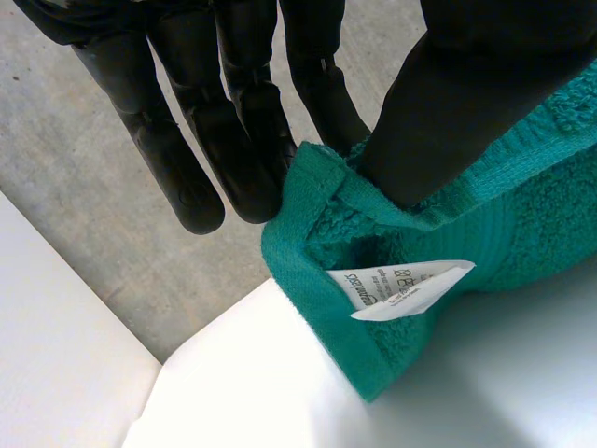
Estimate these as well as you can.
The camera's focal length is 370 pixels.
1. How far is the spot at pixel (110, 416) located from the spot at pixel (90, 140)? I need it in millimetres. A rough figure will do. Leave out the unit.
391
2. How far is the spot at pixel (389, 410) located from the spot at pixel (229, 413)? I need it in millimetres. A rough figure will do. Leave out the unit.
170
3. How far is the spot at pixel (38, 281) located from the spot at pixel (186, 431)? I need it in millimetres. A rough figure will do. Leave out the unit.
309
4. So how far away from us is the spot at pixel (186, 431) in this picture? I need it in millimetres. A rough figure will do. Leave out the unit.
348
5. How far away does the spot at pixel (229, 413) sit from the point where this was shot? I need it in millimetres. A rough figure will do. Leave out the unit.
326
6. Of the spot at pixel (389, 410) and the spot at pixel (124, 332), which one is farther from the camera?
spot at pixel (124, 332)
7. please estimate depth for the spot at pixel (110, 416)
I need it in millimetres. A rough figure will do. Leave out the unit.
441
